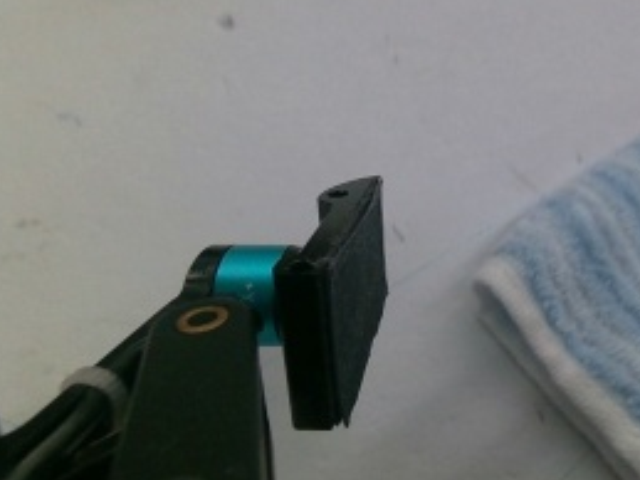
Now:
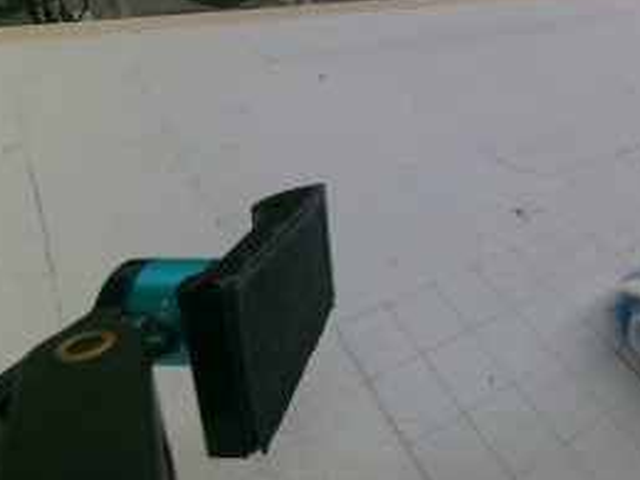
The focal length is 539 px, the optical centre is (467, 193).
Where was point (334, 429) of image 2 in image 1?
out of view
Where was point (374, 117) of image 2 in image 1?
[325, 113]
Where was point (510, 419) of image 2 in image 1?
out of view
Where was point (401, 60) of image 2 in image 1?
out of view
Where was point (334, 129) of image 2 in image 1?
[253, 152]
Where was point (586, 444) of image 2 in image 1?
out of view
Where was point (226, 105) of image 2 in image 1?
[41, 107]
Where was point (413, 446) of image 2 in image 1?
out of view
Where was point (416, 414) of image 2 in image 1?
out of view
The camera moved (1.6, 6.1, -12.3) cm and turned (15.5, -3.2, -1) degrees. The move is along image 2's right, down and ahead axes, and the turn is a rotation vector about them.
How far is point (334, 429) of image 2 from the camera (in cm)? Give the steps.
Match in image 1: out of view, so can't triangulate
Depth ≈ 15.1 cm
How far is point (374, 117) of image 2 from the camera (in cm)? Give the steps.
Match in image 1: (325, 113)
Lens distortion: small
Corrected for the turn = (325, 113) rotated by (-15.5, 3.2, 1) degrees = (358, 258)
Parallax in y = 258 − 117 = 141 px
Pixels from centre = 258 − 193 = 65 px
Depth = (focal length × move down − pixels from centre × move ahead) / parallax = (539 × 6.1 − 65 × (-12.3)) / 141 = (3287.9 − (-799.5)) / 141 = 4087.4 / 141 = 29.0 cm
